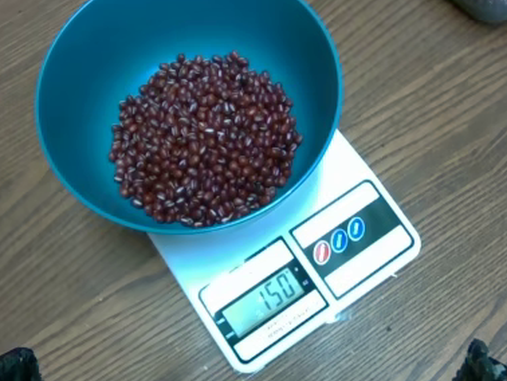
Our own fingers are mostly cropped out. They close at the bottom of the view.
* **gripper line-up move for the blue bowl near column 79, row 58 (inches):** left: 4, then up: 2
* **the white scale near column 362, row 246 lateral displacement relative to the gripper (inches):** right: 3
* **end effector tip to the beans near column 207, row 137 distance (inches):** 8
* **jaw tips to the white scale near column 362, row 246 forward along the approach axis (inches):** 7
* **depth to the blue bowl near column 79, row 58 (inches):** 10
